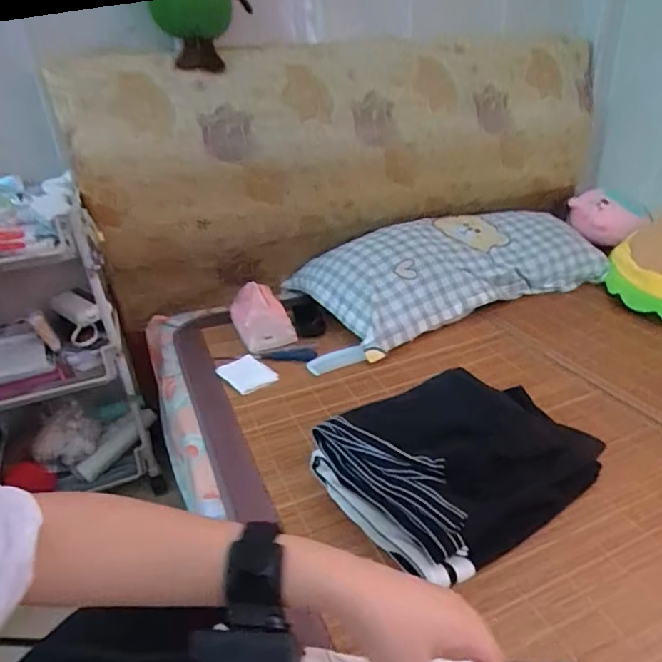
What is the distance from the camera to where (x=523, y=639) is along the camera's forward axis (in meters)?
0.451

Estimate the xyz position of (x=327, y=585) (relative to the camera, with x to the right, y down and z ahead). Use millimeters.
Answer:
(-3, 162, 319)

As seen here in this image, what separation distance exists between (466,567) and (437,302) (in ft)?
1.742

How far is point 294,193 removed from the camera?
98.0 centimetres

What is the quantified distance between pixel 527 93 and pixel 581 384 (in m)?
0.763

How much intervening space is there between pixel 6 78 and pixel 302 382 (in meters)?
0.681

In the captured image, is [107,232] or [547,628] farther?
[107,232]

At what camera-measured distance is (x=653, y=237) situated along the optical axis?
1.028 m

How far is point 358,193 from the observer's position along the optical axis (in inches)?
41.57

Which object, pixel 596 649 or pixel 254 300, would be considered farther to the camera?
pixel 254 300

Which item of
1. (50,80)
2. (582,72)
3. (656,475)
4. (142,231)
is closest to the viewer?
(656,475)

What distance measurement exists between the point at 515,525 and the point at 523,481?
0.154 feet

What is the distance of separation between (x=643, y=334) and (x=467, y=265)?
33.8 cm

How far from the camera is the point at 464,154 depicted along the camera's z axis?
3.628ft

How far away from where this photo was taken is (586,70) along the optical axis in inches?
49.07

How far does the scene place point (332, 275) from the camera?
1.011 m

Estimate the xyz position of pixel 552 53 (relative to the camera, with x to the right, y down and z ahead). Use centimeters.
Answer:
(53.7, -67.4, 121.0)

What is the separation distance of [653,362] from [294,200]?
702 mm

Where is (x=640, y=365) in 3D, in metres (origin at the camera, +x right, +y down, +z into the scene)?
(0.508, 0.057, 0.819)

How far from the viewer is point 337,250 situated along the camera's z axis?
3.479 feet

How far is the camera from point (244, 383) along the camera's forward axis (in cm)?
79.8

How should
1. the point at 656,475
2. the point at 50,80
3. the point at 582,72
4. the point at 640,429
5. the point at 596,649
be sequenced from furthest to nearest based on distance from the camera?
the point at 582,72 > the point at 50,80 > the point at 640,429 > the point at 656,475 > the point at 596,649

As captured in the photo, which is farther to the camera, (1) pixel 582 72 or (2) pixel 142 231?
(1) pixel 582 72
